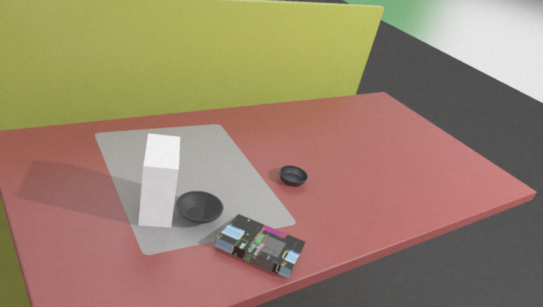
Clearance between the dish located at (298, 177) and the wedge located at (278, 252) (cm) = 14.5
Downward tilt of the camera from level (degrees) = 31
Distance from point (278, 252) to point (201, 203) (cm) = 18.2
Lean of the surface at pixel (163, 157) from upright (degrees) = 90
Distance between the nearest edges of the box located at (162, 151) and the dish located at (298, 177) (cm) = 23.8
